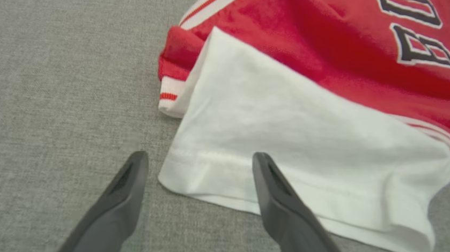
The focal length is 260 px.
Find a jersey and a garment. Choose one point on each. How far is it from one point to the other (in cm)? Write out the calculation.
Jersey: at (383, 30), depth: about 14.4 cm
Garment: at (367, 169), depth: about 12.1 cm
Offset in the image plane: about 8.1 cm
Depth offset = 14.4 - 12.1 = 2.3 cm
Straight-line distance = sqrt(offset in the image plane^2 + depth offset^2) = sqrt(8.1^2 + 2.3^2) = 8.4 cm
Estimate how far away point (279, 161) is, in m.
0.120
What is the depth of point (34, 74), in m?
0.143
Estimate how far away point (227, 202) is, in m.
0.113
